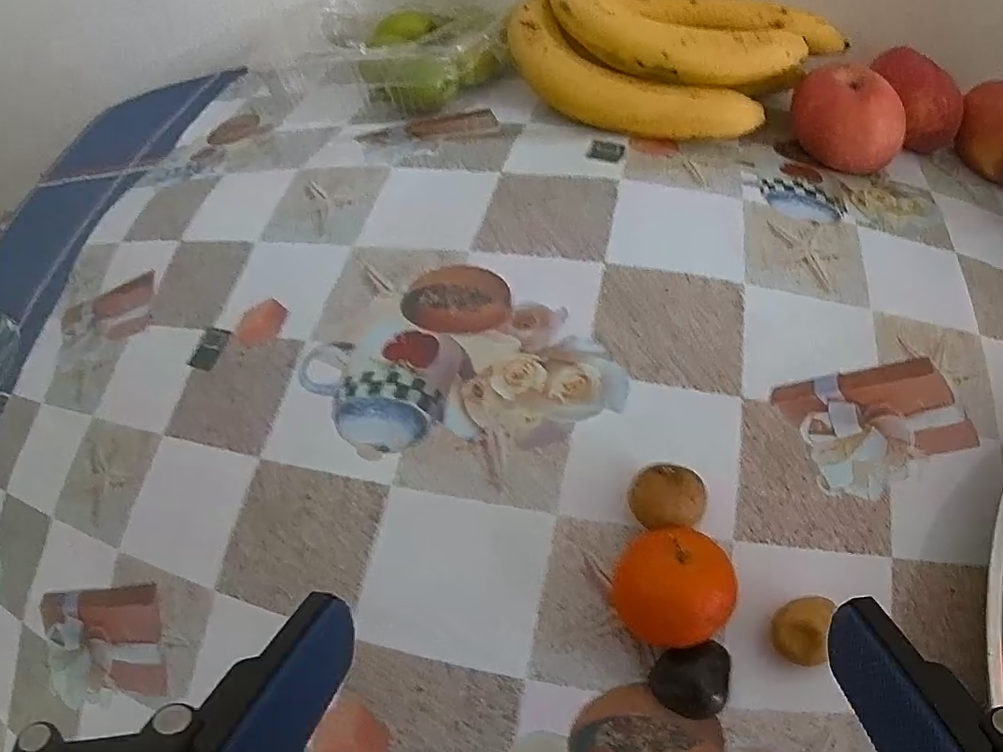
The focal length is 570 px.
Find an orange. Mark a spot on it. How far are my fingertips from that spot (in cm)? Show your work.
Where the fingertips would meet: pixel (584, 578), depth ≈ 13.1 cm
Orange: pixel (671, 595), depth ≈ 16.6 cm
Forward = object depth - fingertip depth = 16.6 - 13.1 = 3.5 cm
Right of the fingertips ≈ 2.6 cm
Down from the fingertips ≈ 1.5 cm
Distance = √(forward² + right² + down²) = √(3.5² + 2.6² + 1.5²) = 4.6 cm
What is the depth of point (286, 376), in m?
0.240
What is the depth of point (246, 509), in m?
0.211
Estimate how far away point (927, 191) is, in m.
0.304
